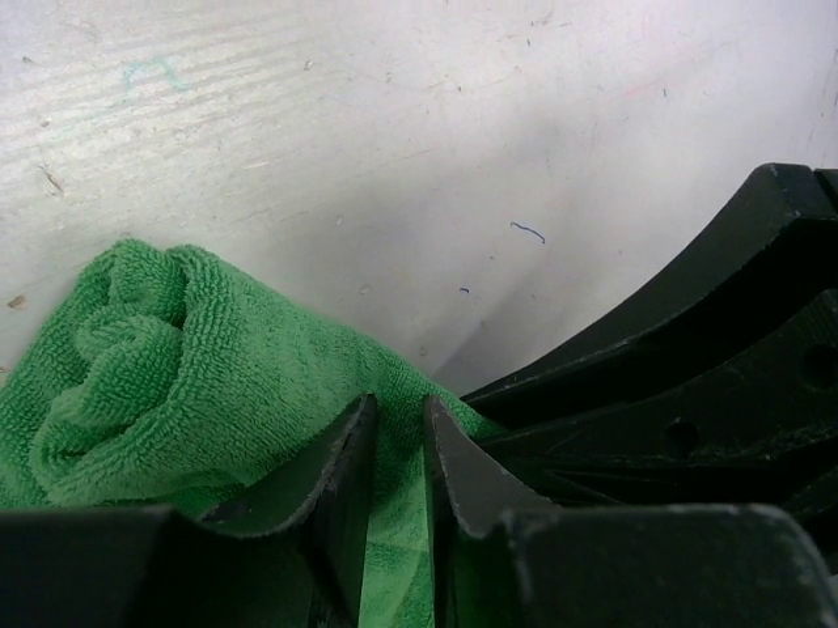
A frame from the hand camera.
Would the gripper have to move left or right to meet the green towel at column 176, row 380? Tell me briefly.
Going by the photo, left.

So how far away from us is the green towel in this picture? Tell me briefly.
Roughly 108 millimeters from the viewpoint.

